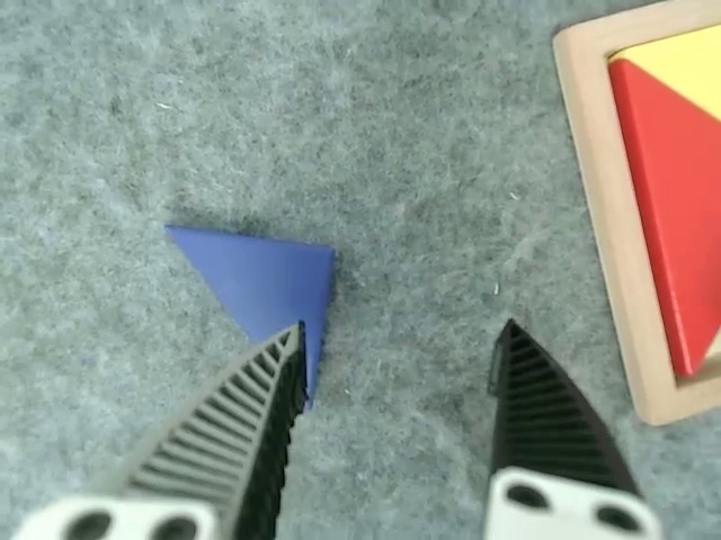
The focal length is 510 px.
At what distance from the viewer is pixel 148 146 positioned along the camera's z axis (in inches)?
5.85

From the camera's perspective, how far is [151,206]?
0.491 ft

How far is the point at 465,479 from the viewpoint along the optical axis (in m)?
0.16

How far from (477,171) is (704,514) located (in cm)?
13.7

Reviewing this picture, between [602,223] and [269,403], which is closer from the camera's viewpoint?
[269,403]

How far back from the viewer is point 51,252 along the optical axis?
0.15 meters

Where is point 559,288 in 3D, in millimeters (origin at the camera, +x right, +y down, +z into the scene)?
(63, 5, 160)

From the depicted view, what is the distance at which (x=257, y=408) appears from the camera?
0.10 metres

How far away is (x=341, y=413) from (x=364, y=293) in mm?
38

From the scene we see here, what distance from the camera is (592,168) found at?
0.498 feet

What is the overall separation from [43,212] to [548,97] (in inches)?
6.04

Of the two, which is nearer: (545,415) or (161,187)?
(545,415)

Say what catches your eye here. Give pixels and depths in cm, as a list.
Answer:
- blue triangle (265, 282): 14.3 cm

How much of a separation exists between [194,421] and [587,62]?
5.54 inches

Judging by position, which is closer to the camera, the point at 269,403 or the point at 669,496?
the point at 269,403

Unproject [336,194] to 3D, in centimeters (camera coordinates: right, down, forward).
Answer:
(-0.7, -2.3, 15.3)

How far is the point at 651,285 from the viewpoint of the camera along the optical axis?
6.02 inches

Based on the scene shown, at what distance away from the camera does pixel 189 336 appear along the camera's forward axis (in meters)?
0.15
